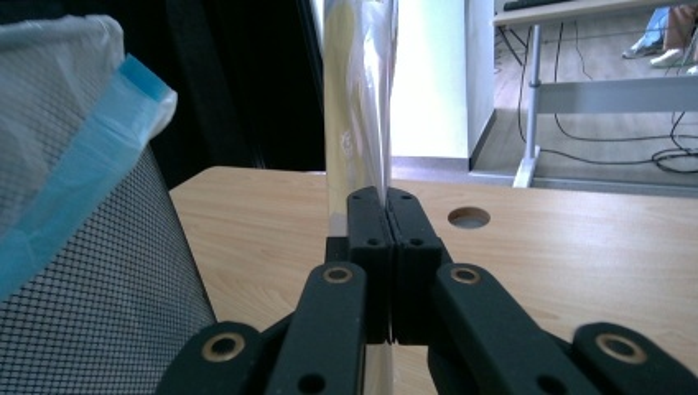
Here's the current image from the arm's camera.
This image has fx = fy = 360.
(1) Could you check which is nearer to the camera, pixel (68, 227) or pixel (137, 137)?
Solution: pixel (68, 227)
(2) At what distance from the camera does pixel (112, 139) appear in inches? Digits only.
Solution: 7.1
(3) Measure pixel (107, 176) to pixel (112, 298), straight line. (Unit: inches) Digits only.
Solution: 2.9
